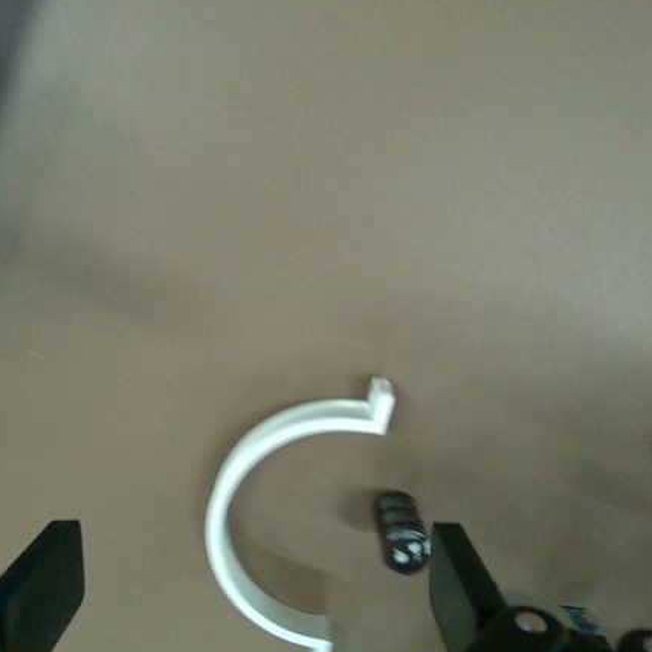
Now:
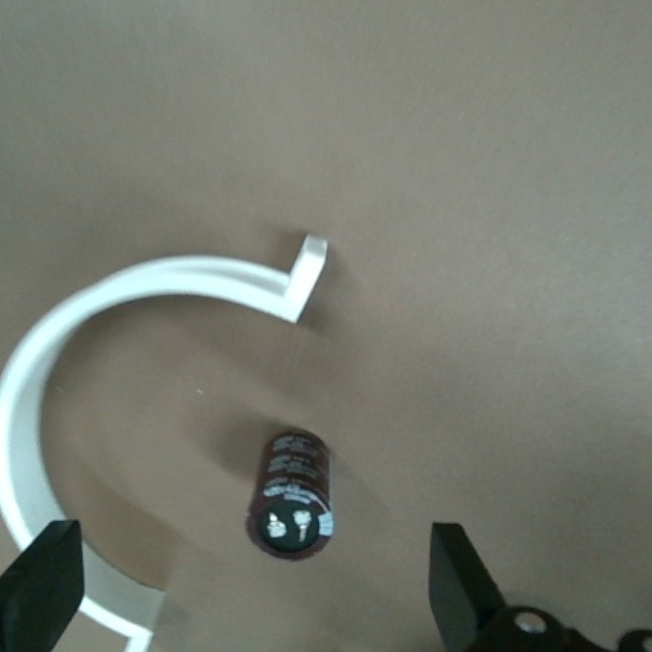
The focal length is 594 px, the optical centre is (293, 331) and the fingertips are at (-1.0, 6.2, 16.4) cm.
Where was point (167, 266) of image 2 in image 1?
[292, 415]
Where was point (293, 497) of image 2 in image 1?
[405, 535]
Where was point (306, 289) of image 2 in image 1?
[384, 415]
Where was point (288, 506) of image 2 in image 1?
[403, 542]
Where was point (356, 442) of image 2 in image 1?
[431, 491]
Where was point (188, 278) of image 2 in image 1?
[309, 423]
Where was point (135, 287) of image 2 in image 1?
[277, 437]
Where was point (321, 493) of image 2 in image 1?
[421, 530]
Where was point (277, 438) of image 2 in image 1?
[380, 500]
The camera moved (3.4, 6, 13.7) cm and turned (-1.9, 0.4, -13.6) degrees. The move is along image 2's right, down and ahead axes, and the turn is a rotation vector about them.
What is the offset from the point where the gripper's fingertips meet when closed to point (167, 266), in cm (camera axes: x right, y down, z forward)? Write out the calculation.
Match in image 1: (292, 415)
Lens distortion: small
Without the rotation = (292, 415) rotated by (1.9, -0.4, 13.6) degrees = (271, 392)
Shift in y = 392 − 266 = 126 px
Pixels from centre = 392 − 331 = 61 px
Depth = (focal length × move down − pixels from centre × move ahead) / shift = (594 × 6 − 61 × 13.7) / 126 = (3564 − 835.7) / 126 = 2728.3 / 126 = 21.7 cm
Right of the camera = (x − centre x) × depth / focal length = (167 − 293) × 21.7 / 594 = -4.6 cm
Down from the camera = (y − centre y) × depth / focal length = (266 − 331) × 21.7 / 594 = -2.4 cm
From the fingertips = (right, down, depth) − fingertips = (-4.6, -2.4, 21.7) − (-1.0, 6.2, 16.4) = (-3.6, -8.6, 5.3) cm
Between the fingers? no
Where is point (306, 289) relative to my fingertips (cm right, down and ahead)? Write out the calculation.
Match in image 1: (384, 415)
Lens distortion: small
Without the rotation = (384, 415) rotated by (1.9, -0.4, 13.6) degrees = (360, 414)
Shift in y = 414 − 289 = 125 px
Pixels from centre = 414 − 331 = 83 px
Depth = (focal length × move down − pixels from centre × move ahead) / shift = (594 × 6 − 83 × 13.7) / 125 = (3564 − 1137.1) / 125 = 2426.9 / 125 = 19.4 cm
Right of the camera = (x − centre x) × depth / focal length = (306 − 293) × 19.4 / 594 = 0.4 cm
Down from the camera = (y − centre y) × depth / focal length = (289 − 331) × 19.4 / 594 = -1.4 cm
From the fingertips = (right, down, depth) − fingertips = (0.4, -1.4, 19.4) − (-1.0, 6.2, 16.4) = (1.4, -7.6, 3.0) cm
Between the fingers? no
